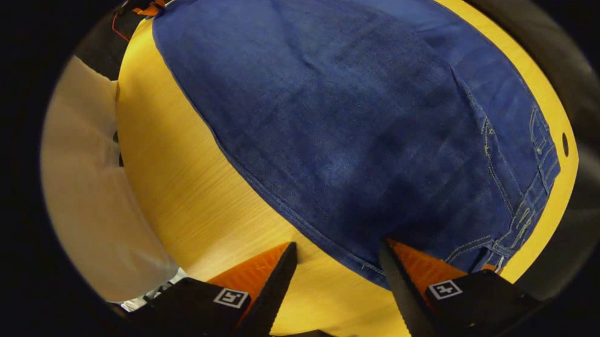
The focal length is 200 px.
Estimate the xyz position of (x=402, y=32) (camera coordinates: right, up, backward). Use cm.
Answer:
(9.7, 16.0, -12.7)

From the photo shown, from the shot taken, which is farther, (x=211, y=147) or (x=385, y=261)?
(x=211, y=147)

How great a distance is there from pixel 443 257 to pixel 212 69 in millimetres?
294

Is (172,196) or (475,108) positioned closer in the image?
(475,108)

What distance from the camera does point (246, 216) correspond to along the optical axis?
5.86 inches

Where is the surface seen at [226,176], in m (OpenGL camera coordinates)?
(-0.061, -0.007, -0.151)

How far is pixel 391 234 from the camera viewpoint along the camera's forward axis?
126mm

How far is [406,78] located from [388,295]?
22.7 centimetres

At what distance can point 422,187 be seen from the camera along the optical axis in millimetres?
121

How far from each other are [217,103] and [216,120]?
0.02 m

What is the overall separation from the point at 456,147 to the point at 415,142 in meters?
0.04

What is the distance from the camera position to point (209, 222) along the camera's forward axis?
0.509ft

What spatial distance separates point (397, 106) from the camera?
126mm

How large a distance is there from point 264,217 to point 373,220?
8.3cm

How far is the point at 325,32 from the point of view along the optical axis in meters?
0.14

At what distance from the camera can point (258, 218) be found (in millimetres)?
147

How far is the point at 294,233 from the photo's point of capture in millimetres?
143

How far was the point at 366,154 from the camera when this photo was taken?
0.13 meters

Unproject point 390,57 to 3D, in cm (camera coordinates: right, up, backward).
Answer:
(7.5, 11.1, -12.8)

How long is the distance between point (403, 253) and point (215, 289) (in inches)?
4.63

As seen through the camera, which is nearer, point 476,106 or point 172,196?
point 476,106
